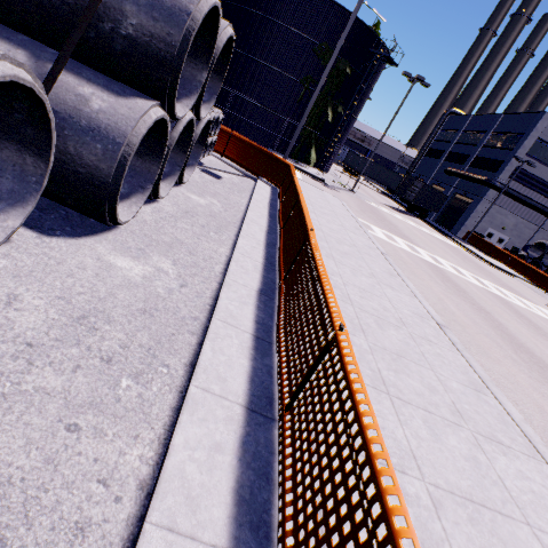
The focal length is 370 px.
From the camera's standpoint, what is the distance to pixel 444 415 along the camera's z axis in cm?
510

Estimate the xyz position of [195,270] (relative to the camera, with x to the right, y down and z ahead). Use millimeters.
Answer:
(-1257, -53, 5670)

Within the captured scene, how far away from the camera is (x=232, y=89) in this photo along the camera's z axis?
1182 inches

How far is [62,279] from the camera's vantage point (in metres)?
3.93

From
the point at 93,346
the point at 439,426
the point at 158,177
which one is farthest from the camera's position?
the point at 158,177

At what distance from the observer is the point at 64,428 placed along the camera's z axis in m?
2.54

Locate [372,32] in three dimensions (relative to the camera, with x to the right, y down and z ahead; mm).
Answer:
(8253, -20590, 31999)

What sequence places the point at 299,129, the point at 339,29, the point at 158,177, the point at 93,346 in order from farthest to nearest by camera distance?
the point at 339,29 > the point at 299,129 > the point at 158,177 > the point at 93,346

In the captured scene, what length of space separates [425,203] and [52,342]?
46.1 meters

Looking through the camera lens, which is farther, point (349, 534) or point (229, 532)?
point (229, 532)

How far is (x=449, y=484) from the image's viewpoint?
12.7 feet

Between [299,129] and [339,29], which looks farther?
[339,29]

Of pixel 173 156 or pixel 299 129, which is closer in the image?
pixel 173 156

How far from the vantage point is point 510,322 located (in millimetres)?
14649

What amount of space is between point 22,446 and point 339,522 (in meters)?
2.04

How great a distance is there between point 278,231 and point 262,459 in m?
6.96

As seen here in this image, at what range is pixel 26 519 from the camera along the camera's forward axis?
1.98 meters

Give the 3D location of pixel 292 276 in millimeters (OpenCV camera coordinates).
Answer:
(267, 37, 5831)

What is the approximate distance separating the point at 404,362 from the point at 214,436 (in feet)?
13.1

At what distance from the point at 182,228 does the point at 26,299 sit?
3773 mm

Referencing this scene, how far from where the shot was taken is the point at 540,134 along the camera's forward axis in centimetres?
4188

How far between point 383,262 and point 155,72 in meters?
9.03

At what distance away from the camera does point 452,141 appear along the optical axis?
57.5m
